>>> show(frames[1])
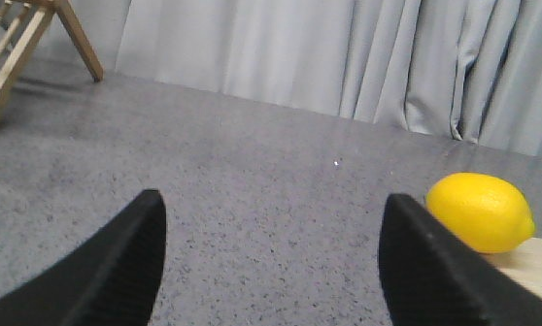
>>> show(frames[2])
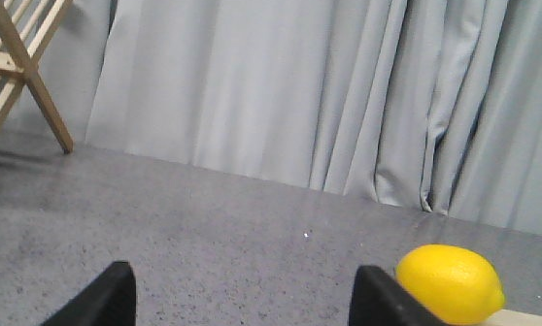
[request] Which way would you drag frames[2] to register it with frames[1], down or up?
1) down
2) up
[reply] 2
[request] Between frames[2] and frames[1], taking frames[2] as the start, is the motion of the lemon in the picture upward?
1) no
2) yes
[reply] 2
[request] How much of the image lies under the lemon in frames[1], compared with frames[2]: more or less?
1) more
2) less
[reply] 1
